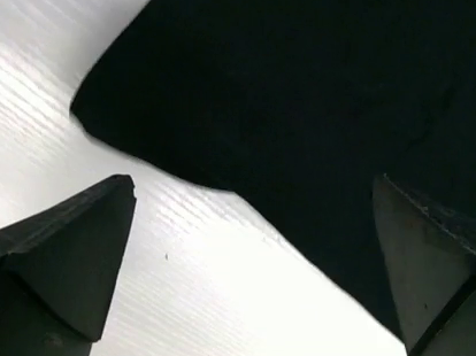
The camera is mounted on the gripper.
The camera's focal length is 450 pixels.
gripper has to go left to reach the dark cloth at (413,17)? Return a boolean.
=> False
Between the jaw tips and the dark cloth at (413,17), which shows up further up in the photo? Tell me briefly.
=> The dark cloth at (413,17) is further up in the photo.
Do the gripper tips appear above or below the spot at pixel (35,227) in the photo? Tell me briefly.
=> The gripper tips appear above the spot at pixel (35,227) in the photo.
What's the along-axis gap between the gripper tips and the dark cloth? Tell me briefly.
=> Close to 0.127 meters.
